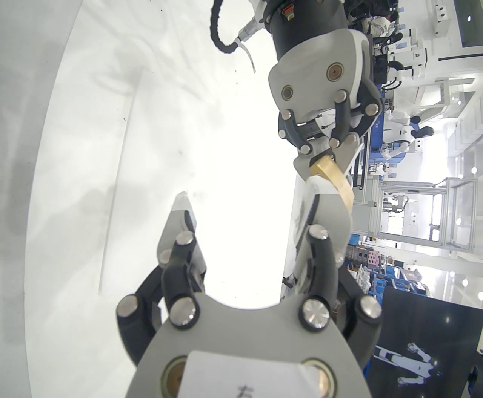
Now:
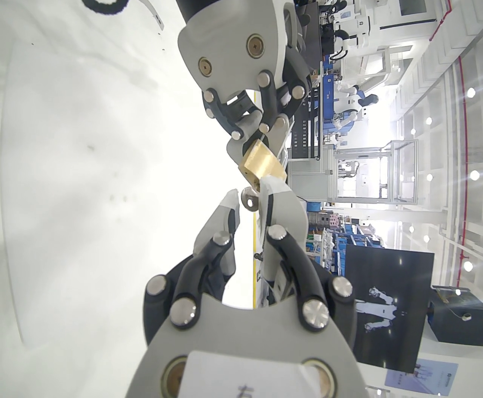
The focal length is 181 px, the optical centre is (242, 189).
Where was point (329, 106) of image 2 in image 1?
[378, 135]
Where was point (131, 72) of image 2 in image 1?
[213, 100]
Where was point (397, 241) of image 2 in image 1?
[447, 295]
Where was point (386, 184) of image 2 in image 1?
[438, 226]
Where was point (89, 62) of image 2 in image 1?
[187, 91]
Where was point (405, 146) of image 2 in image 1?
[464, 185]
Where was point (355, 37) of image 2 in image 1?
[410, 69]
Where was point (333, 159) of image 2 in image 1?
[378, 191]
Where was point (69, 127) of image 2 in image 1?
[169, 136]
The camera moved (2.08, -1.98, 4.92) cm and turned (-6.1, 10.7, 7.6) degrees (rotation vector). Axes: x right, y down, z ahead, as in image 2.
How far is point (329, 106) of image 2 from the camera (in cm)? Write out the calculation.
In image 1: (378, 135)
Lens distortion: small
Without the rotation = (378, 135) rotated by (6.1, -10.7, -7.6) degrees = (327, 106)
Parallax in x = 327 - 329 = -2 px, too small to triangulate
Estimated depth ≈ 245.7 cm
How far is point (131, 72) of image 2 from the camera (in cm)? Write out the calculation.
In image 1: (213, 100)
Lens distortion: too large to triangulate
Estimated depth ≈ 23.5 cm
